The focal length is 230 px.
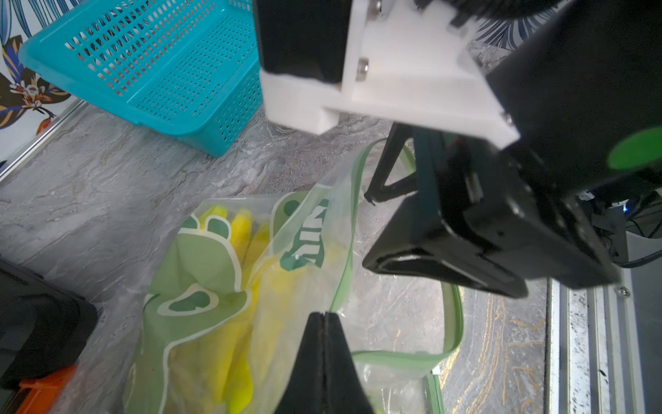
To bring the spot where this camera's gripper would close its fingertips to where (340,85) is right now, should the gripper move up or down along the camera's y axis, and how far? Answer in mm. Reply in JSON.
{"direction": "up", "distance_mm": 85}

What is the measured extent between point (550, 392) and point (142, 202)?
1.695ft

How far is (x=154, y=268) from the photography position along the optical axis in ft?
0.905

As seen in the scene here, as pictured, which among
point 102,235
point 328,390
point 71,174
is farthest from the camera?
point 71,174

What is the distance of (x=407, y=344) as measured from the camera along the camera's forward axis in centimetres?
25.2

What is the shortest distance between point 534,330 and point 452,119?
32.0cm

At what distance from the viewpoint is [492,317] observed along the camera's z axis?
0.266m

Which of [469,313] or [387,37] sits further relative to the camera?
[469,313]

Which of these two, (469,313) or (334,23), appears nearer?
(334,23)

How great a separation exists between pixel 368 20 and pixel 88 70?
0.438 meters

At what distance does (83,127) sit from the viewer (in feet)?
1.164

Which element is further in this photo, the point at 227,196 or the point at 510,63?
the point at 227,196

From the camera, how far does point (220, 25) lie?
45.5 centimetres

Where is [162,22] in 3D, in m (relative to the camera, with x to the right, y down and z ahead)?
(-0.275, -0.272, 0.387)

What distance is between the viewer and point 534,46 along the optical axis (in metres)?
0.079

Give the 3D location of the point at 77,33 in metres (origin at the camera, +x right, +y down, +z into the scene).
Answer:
(-0.327, -0.198, 0.302)

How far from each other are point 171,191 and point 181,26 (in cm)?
30.0

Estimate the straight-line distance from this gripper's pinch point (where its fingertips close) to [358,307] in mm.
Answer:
186

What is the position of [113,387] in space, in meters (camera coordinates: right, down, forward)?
(-0.211, 0.179, 0.230)

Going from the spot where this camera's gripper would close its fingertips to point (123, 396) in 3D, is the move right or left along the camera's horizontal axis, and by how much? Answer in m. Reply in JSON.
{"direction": "left", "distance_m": 0.197}

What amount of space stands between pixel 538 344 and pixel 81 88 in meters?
0.562

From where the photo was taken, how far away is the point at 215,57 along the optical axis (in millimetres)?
418

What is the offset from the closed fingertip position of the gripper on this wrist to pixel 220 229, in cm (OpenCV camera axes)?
(-11.3, -1.7, 15.1)

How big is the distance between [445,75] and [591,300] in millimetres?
373

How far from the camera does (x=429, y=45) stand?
7.3cm

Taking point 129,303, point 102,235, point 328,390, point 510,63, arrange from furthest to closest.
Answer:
1. point 102,235
2. point 129,303
3. point 510,63
4. point 328,390

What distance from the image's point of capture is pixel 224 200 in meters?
0.300
